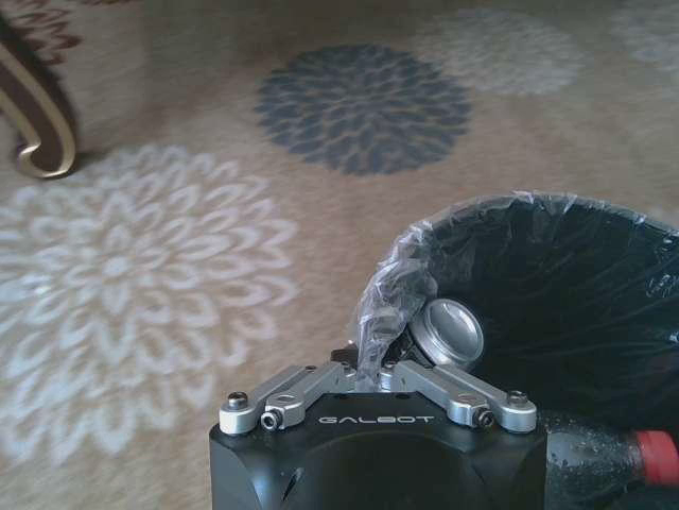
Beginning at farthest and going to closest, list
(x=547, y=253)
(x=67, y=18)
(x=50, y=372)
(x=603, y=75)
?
1. (x=67, y=18)
2. (x=603, y=75)
3. (x=50, y=372)
4. (x=547, y=253)

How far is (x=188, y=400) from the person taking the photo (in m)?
0.43

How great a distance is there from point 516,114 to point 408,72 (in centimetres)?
21.3

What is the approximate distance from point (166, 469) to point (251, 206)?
336mm

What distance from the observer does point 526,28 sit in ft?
2.95

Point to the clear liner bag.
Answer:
(384, 320)

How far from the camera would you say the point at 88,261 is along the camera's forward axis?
0.53 metres

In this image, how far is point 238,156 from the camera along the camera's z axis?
0.64m

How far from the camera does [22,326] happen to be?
47.3 cm

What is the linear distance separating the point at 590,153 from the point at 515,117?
13.5 centimetres

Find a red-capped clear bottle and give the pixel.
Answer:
[626,460]

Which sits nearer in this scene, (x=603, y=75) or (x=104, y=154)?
(x=104, y=154)

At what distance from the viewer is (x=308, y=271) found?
0.53m

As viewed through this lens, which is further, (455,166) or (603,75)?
(603,75)

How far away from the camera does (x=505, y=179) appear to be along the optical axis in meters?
0.63

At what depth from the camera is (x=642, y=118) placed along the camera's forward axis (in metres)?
0.73

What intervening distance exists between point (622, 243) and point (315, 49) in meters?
0.76

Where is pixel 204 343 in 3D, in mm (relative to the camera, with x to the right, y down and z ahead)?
(-154, 93, 469)

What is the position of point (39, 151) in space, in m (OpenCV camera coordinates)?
(-0.414, -0.150, 0.569)
